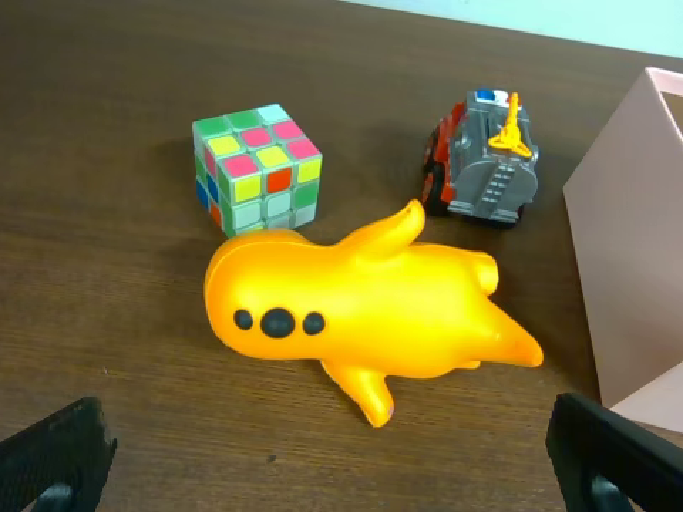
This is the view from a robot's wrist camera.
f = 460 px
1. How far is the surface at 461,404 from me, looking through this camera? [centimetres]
23.5 centimeters.
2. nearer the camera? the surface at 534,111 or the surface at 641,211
The surface at 641,211.
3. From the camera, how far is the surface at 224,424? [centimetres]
21.1 centimeters.
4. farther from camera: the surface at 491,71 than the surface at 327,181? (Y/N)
Y.
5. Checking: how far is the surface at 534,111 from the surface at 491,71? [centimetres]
7.5 centimeters.
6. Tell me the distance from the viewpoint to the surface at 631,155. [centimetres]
27.5 centimeters.
